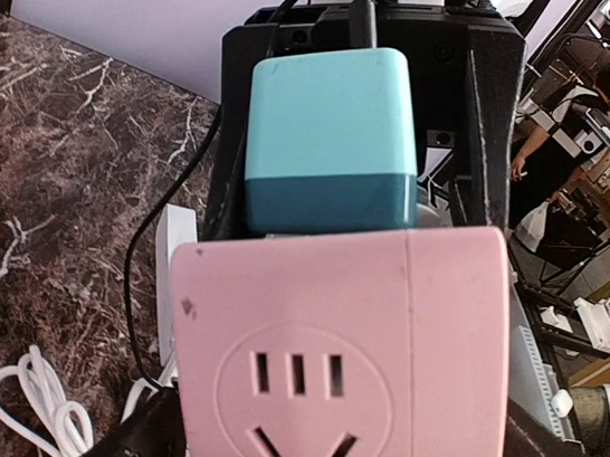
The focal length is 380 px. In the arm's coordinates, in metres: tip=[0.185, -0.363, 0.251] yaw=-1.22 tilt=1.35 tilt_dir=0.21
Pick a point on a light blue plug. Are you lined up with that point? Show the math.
Light blue plug: at (330, 160)
Going straight down, the gripper lands: below the image
Gap right in the image ≈ -0.029 m
Gap up in the image ≈ 0.035 m
Image right, in the arm's axes = (cos(yaw), sin(yaw)) = (cos(-1.22), sin(-1.22)) = (0.344, -0.939)
Image up, in the arm's axes = (-sin(yaw), cos(yaw)) = (0.939, 0.344)
Move = gap right · image right + gap up · image up = -0.029 · (0.344, -0.939) + 0.035 · (0.939, 0.344) = (0.023, 0.039) m
Goal = tip + move = (0.185, -0.363) + (0.023, 0.039) = (0.208, -0.324) m
Distance to move = √(0.023² + 0.039²) = 0.045 m
Lined up (within 0.02 m)? 0.045 ≥ 0.02, so no
